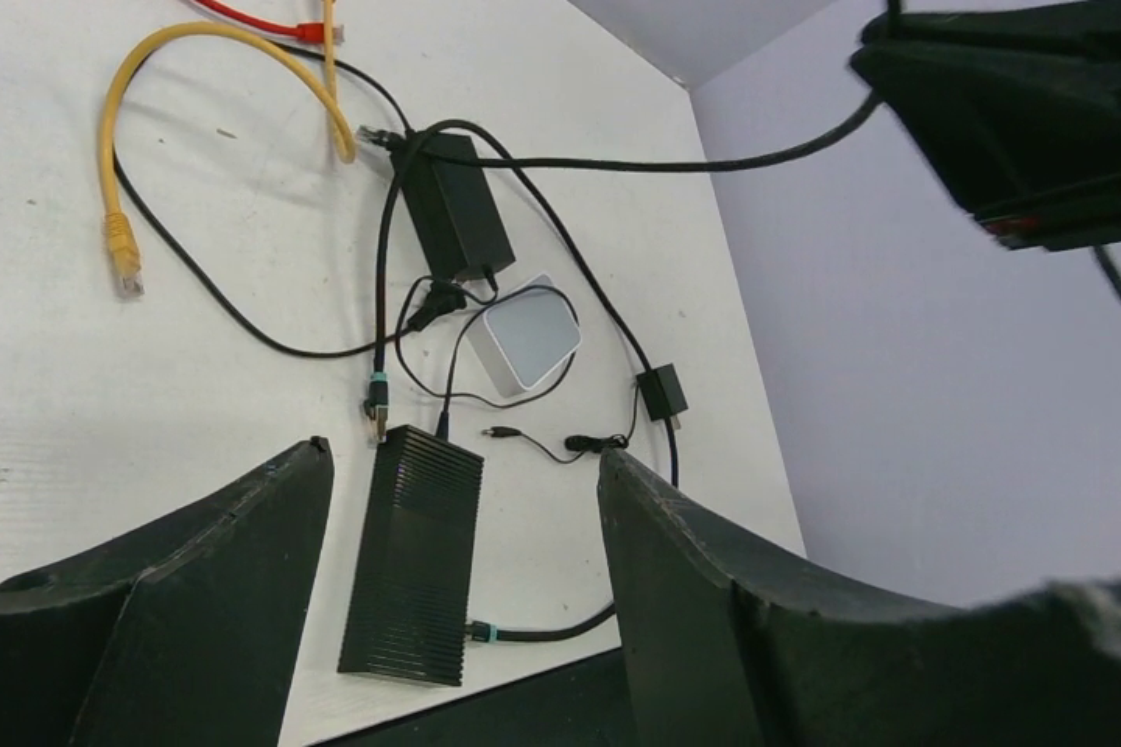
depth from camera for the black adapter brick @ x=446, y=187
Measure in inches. 18.7 in
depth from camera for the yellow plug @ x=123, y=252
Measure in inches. 12.9 in
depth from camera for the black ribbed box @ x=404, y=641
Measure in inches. 14.2 in
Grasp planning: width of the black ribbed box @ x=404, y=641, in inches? 2.7 in
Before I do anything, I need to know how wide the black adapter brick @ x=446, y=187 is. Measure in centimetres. 6.2 cm
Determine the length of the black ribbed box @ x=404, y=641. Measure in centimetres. 13.6 cm
